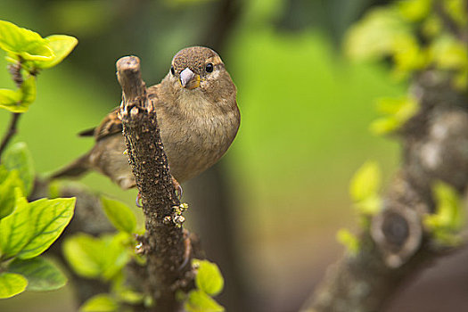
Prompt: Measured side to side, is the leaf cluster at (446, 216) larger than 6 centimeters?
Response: no

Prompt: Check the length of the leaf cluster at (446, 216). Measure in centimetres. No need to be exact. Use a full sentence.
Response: The real-world length of the leaf cluster at (446, 216) comes to approximately 5 centimeters.

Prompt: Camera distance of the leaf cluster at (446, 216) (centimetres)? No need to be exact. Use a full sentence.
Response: The range from the camera to the leaf cluster at (446, 216) is 61 centimeters.

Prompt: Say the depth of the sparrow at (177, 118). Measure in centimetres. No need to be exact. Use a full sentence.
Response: In camera coordinates, the sparrow at (177, 118) has a depth of 43 centimeters.

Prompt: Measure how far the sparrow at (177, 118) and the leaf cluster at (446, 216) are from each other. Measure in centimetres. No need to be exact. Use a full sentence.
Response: The direct distance between the sparrow at (177, 118) and the leaf cluster at (446, 216) works out to 27 centimeters.

